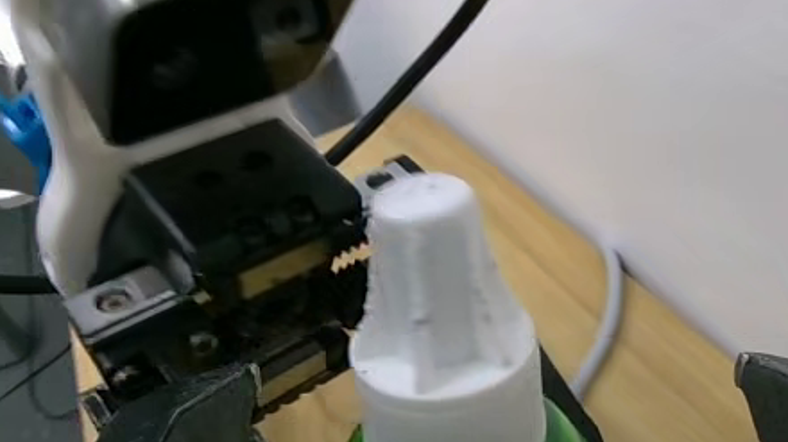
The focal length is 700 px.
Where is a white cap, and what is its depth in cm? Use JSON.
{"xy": [446, 353], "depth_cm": 9.5}
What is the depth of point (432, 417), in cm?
9.6
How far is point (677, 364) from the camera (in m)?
0.308
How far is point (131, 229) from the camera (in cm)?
12.9
